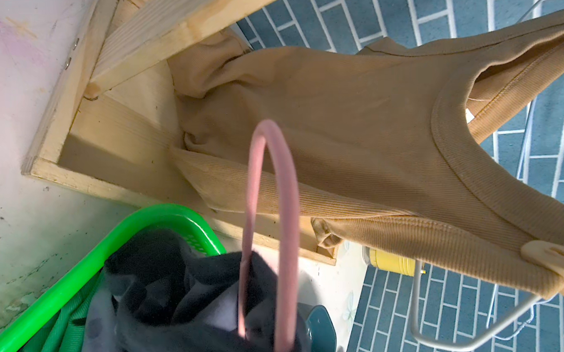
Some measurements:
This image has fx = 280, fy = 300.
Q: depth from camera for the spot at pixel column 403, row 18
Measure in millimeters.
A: The spot at pixel column 403, row 18 sits about 384mm away.
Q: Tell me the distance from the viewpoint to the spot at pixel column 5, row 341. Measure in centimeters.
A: That's 17.8cm.
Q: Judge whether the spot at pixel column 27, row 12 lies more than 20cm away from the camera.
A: Yes.
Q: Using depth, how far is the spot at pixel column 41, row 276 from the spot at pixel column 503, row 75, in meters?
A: Straight line: 0.482m.
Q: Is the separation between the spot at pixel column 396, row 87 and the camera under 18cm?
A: No.
